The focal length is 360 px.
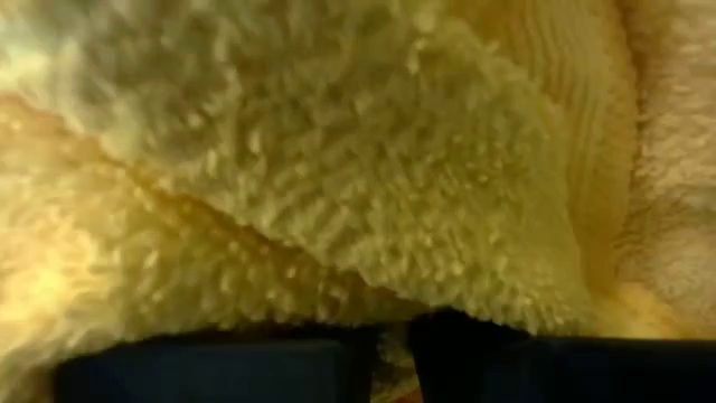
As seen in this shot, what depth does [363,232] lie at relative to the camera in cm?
5.9

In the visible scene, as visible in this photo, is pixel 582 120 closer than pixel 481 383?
No

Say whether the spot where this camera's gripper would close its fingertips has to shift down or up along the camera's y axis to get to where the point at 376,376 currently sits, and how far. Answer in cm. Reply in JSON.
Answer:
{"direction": "down", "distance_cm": 2.1}

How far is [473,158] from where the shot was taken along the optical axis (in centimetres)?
6.4

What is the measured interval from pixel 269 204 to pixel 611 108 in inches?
3.73

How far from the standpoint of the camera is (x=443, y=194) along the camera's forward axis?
0.207ft

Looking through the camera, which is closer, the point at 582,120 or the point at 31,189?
the point at 31,189

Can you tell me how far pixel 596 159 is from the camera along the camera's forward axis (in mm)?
95

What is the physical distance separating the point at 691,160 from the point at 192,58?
0.125m

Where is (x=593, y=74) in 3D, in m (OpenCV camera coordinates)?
(0.059, -0.033, 0.091)

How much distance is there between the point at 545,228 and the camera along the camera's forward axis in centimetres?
7.2

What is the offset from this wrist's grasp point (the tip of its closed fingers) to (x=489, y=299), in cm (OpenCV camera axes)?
(1.1, -0.3, -4.9)

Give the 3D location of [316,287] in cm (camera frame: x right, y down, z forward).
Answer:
(-0.7, 1.4, 6.0)

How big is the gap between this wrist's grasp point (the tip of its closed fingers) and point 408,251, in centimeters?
5.1

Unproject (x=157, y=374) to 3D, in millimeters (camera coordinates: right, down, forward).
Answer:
(-20, 17, 35)

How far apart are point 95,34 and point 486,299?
0.065 meters

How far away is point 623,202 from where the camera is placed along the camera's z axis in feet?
0.343

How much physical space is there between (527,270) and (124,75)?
68 millimetres

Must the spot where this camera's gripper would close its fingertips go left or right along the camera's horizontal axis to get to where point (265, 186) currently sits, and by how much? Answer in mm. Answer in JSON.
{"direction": "left", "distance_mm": 24}

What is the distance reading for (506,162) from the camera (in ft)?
0.220

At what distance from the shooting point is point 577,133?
90 mm

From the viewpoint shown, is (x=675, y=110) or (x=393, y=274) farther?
(x=675, y=110)

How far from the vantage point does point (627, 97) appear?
10.2 cm

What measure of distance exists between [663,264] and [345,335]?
9.9 cm

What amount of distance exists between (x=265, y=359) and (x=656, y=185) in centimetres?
11.8
